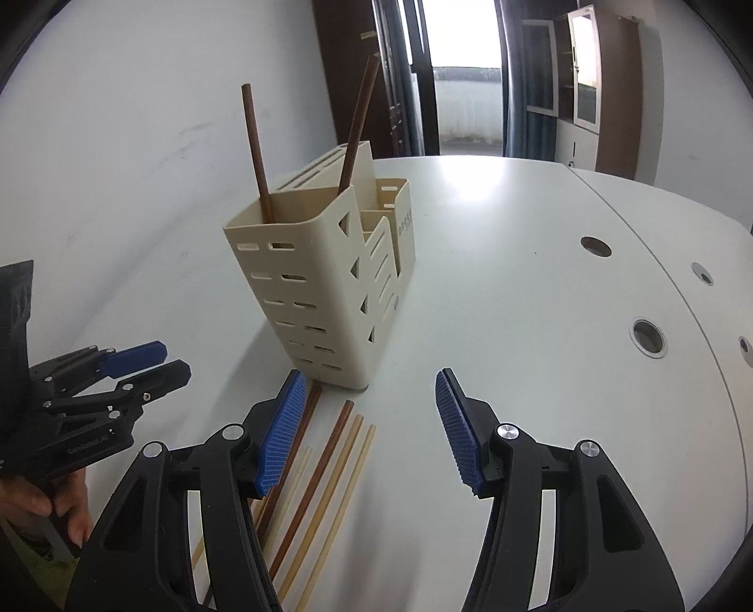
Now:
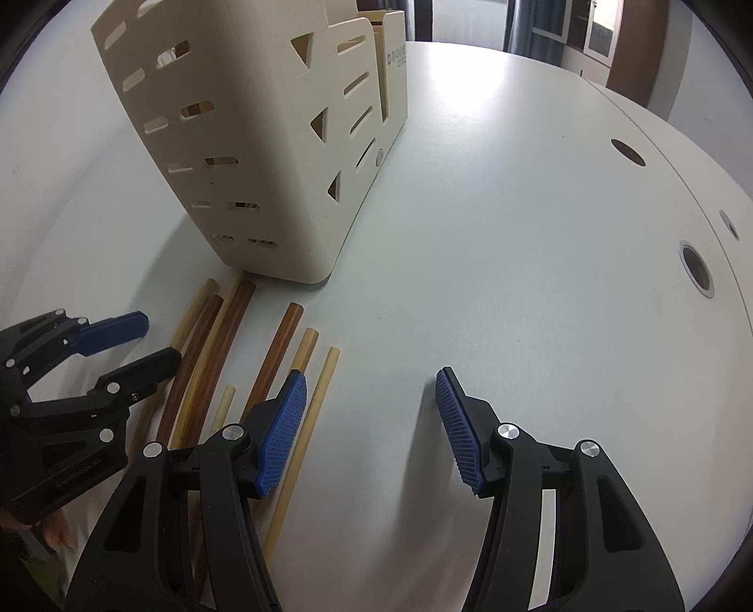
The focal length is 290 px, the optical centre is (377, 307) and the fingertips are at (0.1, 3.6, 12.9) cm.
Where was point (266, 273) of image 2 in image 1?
[328, 381]
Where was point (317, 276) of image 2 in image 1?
[362, 385]
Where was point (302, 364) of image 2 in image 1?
[353, 437]
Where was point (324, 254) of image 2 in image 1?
[365, 366]
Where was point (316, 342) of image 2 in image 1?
[362, 423]
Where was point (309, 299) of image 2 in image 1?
[357, 398]
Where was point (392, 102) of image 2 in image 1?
[403, 260]
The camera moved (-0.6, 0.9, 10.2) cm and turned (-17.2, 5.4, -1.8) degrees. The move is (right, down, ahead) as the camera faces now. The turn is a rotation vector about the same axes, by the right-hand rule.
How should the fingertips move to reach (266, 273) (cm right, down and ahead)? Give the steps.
In image 1: (328, 381)
Lens distortion: too large to triangulate
Depth ≈ 15.5 cm
Right of the camera ≈ -6.3 cm
Down from the camera ≈ -1.9 cm
Offset = (right, down, depth) - fingertips = (-6.3, -1.9, 15.5) - (0.1, 3.6, 12.9) = (-6.4, -5.5, 2.6) cm
Would the fingertips close on that exact spot? no
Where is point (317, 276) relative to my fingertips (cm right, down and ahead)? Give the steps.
In image 1: (362, 385)
Lens distortion: too large to triangulate
Depth ≈ 14.9 cm
Right of the camera = (x - centre x) × depth / focal length = (317 - 377) × 14.9 / 290 = -3.1 cm
Down from the camera = (y - centre y) × depth / focal length = (276 - 307) × 14.9 / 290 = -1.6 cm
Offset = (right, down, depth) - fingertips = (-3.1, -1.6, 14.9) - (0.1, 3.6, 12.9) = (-3.2, -5.2, 2.0) cm
Would the fingertips close on that exact spot? no
